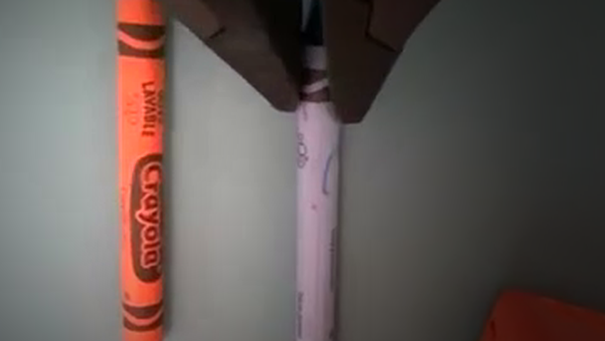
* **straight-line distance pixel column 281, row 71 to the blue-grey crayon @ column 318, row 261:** 4.2 cm
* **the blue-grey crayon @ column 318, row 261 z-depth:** 11.1 cm
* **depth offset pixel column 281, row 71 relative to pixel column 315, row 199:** -2.1 cm
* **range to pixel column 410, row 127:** 10.8 cm
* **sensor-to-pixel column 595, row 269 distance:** 11.1 cm
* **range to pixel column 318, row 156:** 10.6 cm
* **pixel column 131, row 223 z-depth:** 11.2 cm
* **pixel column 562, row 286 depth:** 11.2 cm
